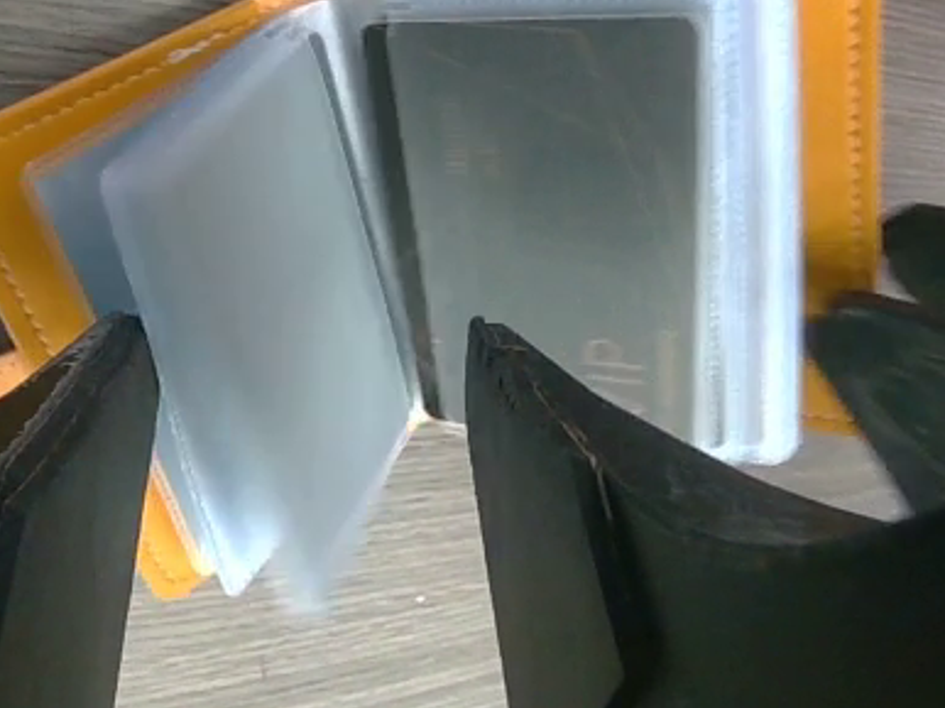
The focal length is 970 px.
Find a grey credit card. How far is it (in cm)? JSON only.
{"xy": [542, 138], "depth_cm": 15.6}
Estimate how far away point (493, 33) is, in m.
0.152
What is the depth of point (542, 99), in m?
0.153
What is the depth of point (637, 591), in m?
0.071
